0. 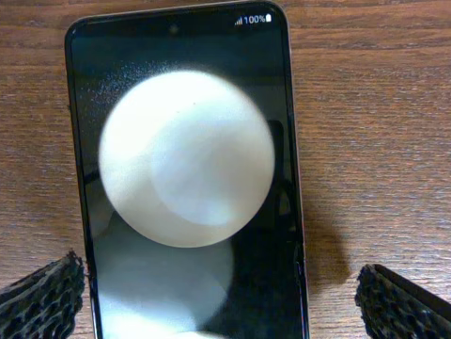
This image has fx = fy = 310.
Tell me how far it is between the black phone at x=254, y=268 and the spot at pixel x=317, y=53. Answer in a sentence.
The actual distance between the black phone at x=254, y=268 and the spot at pixel x=317, y=53 is close to 0.079m.

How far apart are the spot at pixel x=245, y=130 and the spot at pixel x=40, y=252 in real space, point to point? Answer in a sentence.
The segment joining the spot at pixel x=245, y=130 and the spot at pixel x=40, y=252 has a length of 0.087m.

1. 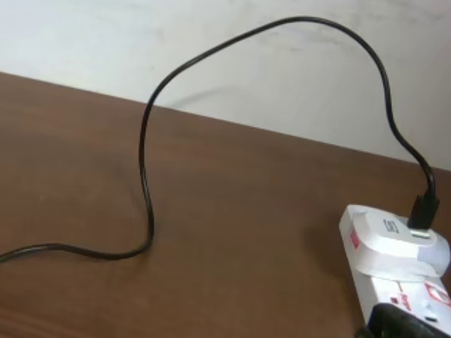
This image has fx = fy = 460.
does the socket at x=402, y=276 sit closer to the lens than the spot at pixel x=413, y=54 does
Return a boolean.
true

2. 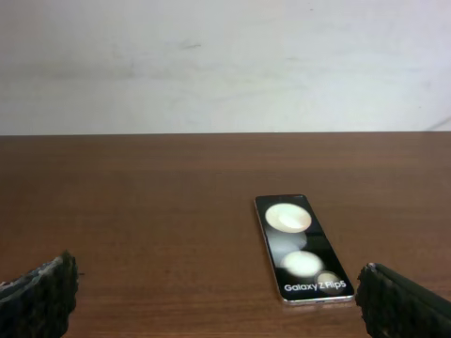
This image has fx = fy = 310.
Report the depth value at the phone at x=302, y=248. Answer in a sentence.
Relative to the camera, the phone at x=302, y=248 sits at a depth of 0.338m.

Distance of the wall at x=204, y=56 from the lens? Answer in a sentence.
From the viewpoint of this photo, the wall at x=204, y=56 is 0.565m away.

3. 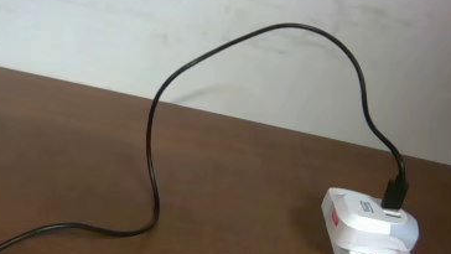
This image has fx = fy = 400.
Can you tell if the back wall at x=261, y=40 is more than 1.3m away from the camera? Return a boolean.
false

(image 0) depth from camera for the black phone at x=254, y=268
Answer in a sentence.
The distance from the camera to the black phone at x=254, y=268 is 0.104m.

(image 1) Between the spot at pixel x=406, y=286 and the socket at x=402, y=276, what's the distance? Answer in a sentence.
In the real scene, the spot at pixel x=406, y=286 and the socket at x=402, y=276 are separated by 0.008m, point to point.

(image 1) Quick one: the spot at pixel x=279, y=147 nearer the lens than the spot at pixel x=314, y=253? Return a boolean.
false

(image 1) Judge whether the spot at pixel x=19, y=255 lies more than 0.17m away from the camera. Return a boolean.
true

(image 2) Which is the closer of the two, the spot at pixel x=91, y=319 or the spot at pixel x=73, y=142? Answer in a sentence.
For the spot at pixel x=91, y=319 versus the spot at pixel x=73, y=142, closer to the camera is the spot at pixel x=91, y=319.

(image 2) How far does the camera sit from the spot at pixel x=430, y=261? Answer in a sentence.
Measured from the camera, the spot at pixel x=430, y=261 is 0.326m away.

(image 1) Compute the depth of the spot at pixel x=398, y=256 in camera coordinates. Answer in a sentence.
The spot at pixel x=398, y=256 lies at roughly 0.370m from the camera.

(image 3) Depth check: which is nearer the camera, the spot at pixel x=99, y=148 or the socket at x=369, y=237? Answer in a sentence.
Comparing how far the spot at pixel x=99, y=148 and the socket at x=369, y=237 are from the camera, the nearer is the socket at x=369, y=237.

